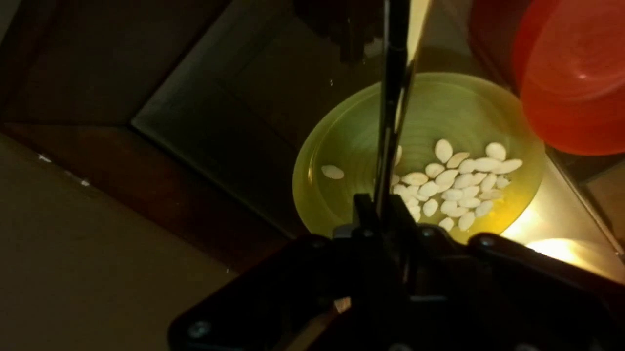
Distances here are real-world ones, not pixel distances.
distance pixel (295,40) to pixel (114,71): 14.4 cm
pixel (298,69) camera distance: 32.6 cm
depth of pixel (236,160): 37.6 cm
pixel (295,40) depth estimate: 30.9 cm
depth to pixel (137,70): 23.9 cm
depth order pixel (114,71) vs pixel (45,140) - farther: pixel (45,140)
